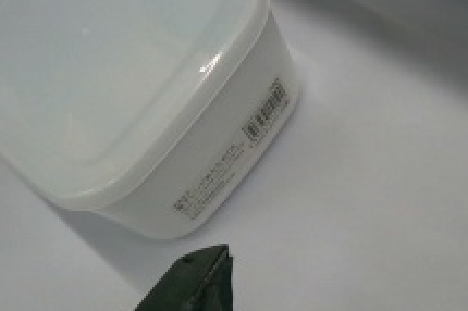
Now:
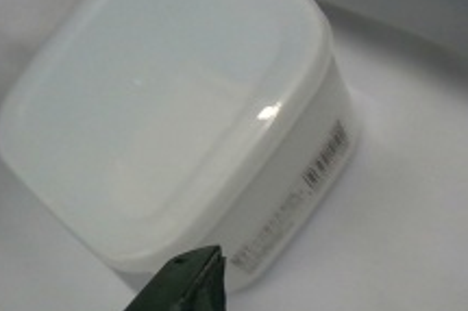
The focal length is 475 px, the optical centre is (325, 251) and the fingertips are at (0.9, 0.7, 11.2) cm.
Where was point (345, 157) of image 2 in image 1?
[285, 114]
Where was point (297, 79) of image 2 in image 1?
[235, 35]
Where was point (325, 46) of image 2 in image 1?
[263, 5]
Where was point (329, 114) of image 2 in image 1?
[268, 71]
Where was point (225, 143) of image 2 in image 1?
[166, 92]
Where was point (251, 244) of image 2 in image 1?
[193, 191]
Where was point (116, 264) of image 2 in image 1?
[59, 203]
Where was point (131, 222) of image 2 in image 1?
[74, 164]
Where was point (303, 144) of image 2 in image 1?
[242, 98]
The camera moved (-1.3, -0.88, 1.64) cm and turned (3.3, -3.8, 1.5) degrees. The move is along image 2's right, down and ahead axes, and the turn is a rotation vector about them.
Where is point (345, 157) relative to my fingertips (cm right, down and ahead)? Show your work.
In image 1: (285, 114)
Lens distortion: small
With the camera's turn undone = (285, 114) rotated by (-3.3, 3.8, -1.5) degrees = (314, 144)
Parallax in x = 314 - 345 = -31 px
Pixels from centre = 314 - 325 = -11 px
Depth = (focal length * move right - pixels from centre * move ahead) / parallax = (475 * (-1.3) - (-11) * 1.64) / (-31) = (-617.5 - (-18.04)) / (-31) = -599.46 / (-31) = 19.3 cm
Right of the camera = (x - centre x) * depth / focal length = (345 - 325) * 19.3 / 475 = 0.8 cm
Down from the camera = (y - centre y) * depth / focal length = (157 - 251) * 19.3 / 475 = -3.8 cm
From the fingertips = (right, down, depth) - fingertips = (0.8, -3.8, 19.3) - (0.9, 0.7, 11.2) = (-0.1, -4.5, 8.1) cm
If I closed now, would that point be between the fingertips? no
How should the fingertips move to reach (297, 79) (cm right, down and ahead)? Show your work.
In image 1: (235, 35)
Lens distortion: small
With the camera's turn undone = (235, 35) rotated by (-3.3, 3.8, -1.5) degrees = (264, 71)
Parallax in x = 264 - 297 = -33 px
Pixels from centre = 264 - 325 = -61 px
Depth = (focal length * move right - pixels from centre * move ahead) / parallax = (475 * (-1.3) - (-61) * 1.64) / (-33) = (-617.5 - (-100.04)) / (-33) = -517.46 / (-33) = 15.7 cm
Right of the camera = (x - centre x) * depth / focal length = (297 - 325) * 15.7 / 475 = -0.9 cm
Down from the camera = (y - centre y) * depth / focal length = (79 - 251) * 15.7 / 475 = -5.7 cm
From the fingertips = (right, down, depth) - fingertips = (-0.9, -5.7, 15.7) - (0.9, 0.7, 11.2) = (-1.8, -6.4, 4.5) cm
If I closed now, would that point be between the fingertips? no
